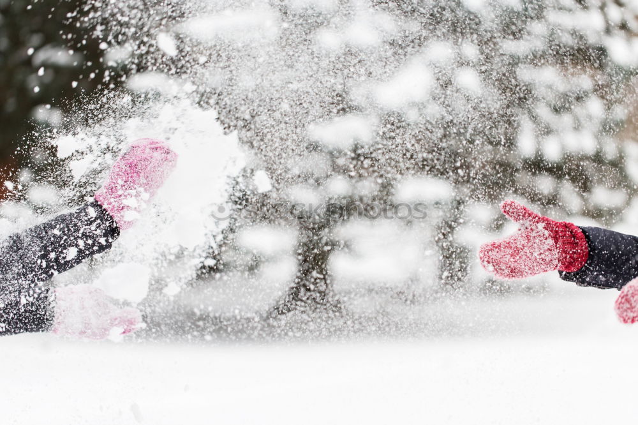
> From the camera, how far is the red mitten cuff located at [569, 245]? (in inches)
Roughly 47.9 inches.
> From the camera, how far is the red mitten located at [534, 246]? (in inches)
Roughly 47.2 inches.
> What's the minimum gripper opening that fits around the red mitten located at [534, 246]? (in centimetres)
Close to 12.7 centimetres.
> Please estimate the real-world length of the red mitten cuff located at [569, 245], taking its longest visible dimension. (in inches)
It comes to about 4.3 inches.
